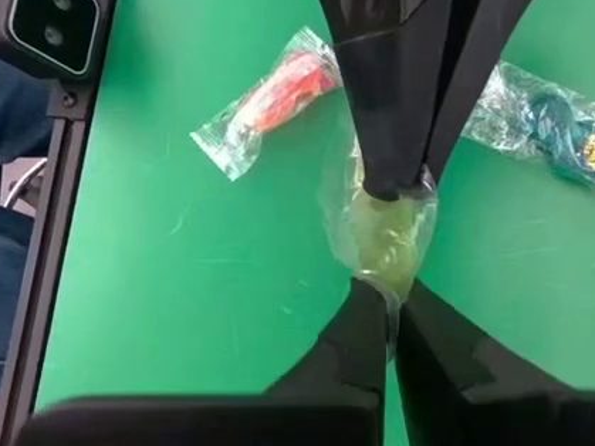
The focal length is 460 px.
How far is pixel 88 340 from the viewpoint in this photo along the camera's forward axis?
241 millimetres

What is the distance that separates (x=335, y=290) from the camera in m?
0.21

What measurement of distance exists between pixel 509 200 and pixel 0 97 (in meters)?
0.46

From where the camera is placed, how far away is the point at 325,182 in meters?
0.22

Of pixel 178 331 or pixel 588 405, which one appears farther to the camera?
pixel 178 331

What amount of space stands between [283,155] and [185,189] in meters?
0.05

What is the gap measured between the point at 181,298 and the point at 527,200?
0.17 meters

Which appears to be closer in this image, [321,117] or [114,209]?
[321,117]

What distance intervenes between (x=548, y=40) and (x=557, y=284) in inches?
4.26

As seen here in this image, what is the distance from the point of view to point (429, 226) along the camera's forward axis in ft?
0.32

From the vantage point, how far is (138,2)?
0.26 meters

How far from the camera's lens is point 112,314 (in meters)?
0.24

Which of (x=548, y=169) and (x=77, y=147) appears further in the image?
(x=77, y=147)

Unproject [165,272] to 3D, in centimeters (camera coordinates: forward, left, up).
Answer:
(23.3, 6.5, -2.4)

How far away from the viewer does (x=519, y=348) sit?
0.18 m

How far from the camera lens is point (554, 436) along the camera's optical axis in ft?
0.12

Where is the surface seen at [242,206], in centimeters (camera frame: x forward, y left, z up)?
(22.6, 2.6, 0.8)

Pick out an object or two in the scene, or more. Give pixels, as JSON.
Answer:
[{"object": "clear-wrapped greenish candy", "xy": [386, 229]}]
